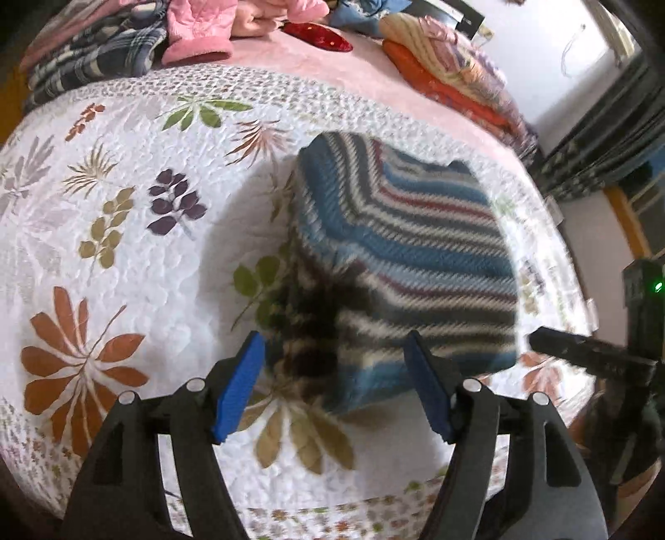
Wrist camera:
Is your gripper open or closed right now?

My gripper is open.

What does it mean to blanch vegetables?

Boil briefly, then chill quickly

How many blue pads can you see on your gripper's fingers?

Two blue pads

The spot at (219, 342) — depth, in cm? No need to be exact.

approximately 18 centimeters

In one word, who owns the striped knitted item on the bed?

Unknown

